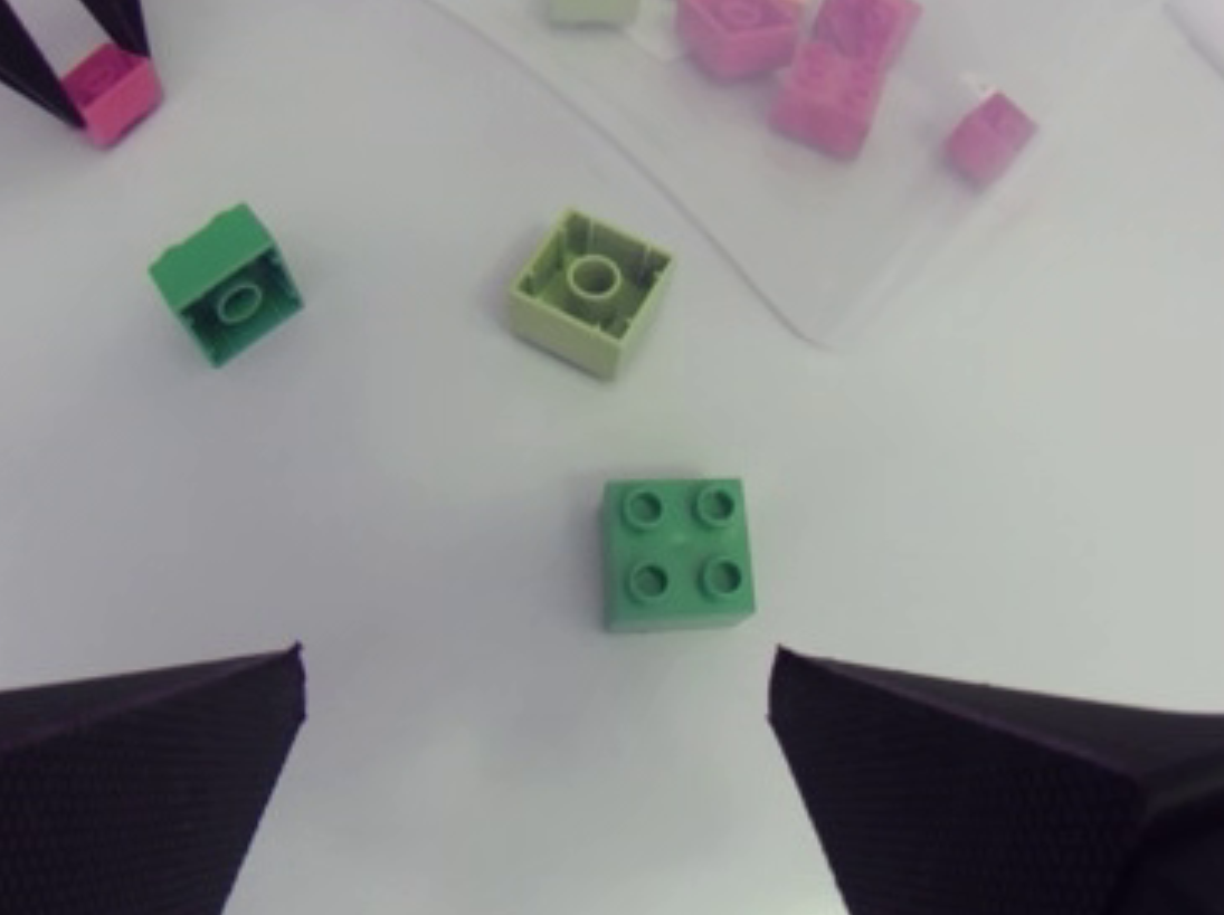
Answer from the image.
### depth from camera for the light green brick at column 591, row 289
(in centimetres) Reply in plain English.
Depth: 19.4 cm.

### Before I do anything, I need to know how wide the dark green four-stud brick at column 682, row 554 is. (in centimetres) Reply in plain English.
Looks like 3.3 cm.

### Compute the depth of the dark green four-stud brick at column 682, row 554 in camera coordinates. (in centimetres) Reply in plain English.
Approximately 16.4 cm.

